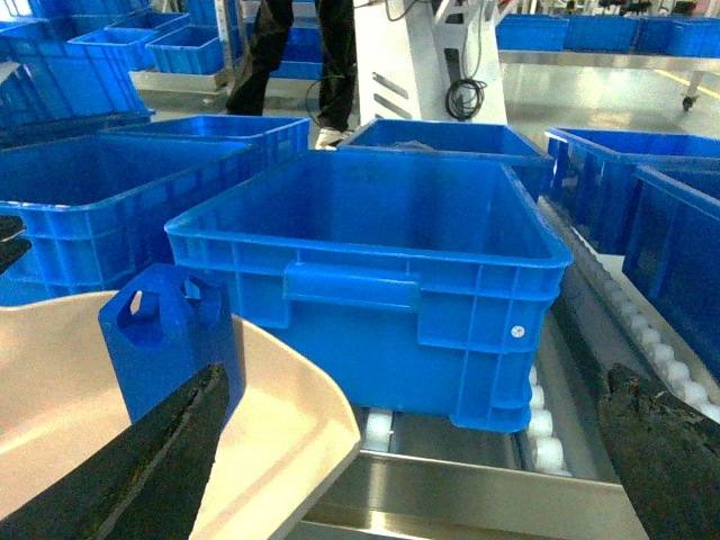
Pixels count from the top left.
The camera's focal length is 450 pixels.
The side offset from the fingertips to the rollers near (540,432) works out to 15 cm right.
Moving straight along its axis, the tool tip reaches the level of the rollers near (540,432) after 21 cm.
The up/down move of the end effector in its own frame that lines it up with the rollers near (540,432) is 25 cm down.
